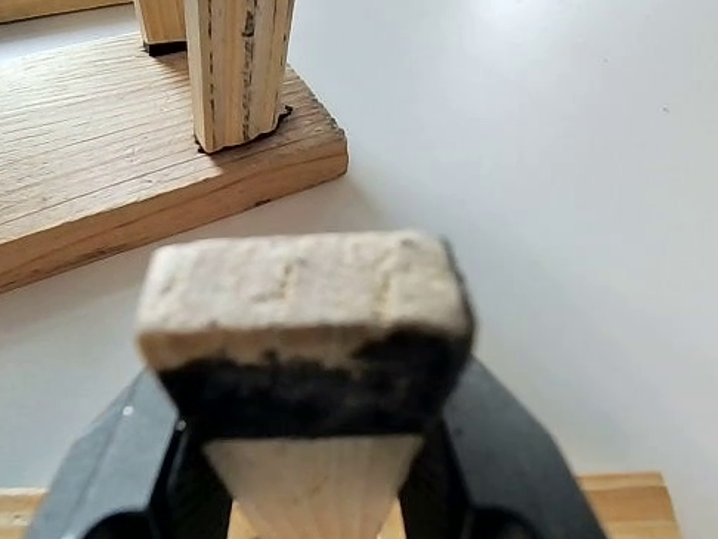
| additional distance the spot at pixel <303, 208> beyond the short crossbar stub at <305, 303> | 13 cm. |
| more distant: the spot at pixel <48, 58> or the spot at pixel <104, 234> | The spot at pixel <48, 58>. |
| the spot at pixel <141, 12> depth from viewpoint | 21 cm. |
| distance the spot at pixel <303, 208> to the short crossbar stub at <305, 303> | 14 cm. |
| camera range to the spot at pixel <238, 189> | 18 cm. |
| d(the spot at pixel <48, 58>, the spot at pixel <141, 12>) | 5 cm. |
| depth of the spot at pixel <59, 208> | 15 cm. |
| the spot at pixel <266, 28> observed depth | 16 cm. |
